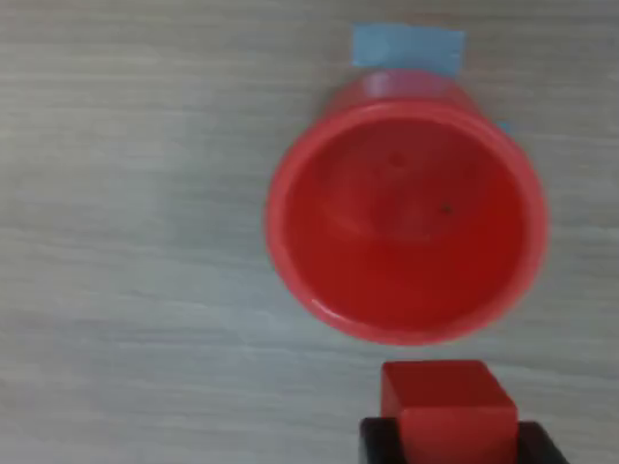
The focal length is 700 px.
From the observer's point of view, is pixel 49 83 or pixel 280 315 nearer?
pixel 49 83

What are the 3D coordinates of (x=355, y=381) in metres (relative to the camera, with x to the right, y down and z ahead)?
(0.024, 0.077, 0.366)

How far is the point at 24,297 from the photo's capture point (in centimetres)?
36.2

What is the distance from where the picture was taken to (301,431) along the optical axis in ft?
1.26

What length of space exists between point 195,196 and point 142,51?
0.07 meters

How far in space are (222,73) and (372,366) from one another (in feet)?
0.54

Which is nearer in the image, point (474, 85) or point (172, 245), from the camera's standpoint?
point (474, 85)

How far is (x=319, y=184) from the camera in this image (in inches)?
11.73

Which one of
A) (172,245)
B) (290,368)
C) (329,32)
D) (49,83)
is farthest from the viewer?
(290,368)

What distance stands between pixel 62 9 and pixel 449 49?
0.16 metres

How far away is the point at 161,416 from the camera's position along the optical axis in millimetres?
390

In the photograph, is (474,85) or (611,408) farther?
(611,408)

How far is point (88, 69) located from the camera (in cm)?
30.3

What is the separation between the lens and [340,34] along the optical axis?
11.21 inches

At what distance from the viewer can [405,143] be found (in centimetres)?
29.7

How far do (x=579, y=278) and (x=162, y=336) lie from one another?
0.20 meters

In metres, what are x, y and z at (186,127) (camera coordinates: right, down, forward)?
(-0.054, -0.046, 0.310)

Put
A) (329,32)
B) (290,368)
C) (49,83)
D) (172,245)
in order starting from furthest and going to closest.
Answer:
(290,368) → (172,245) → (49,83) → (329,32)

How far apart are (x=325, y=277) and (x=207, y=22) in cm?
11.5

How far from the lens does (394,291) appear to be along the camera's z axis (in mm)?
287

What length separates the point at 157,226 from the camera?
0.34m

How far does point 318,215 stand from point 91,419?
0.19 meters

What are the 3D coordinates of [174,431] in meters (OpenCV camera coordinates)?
(-0.074, 0.110, 0.394)
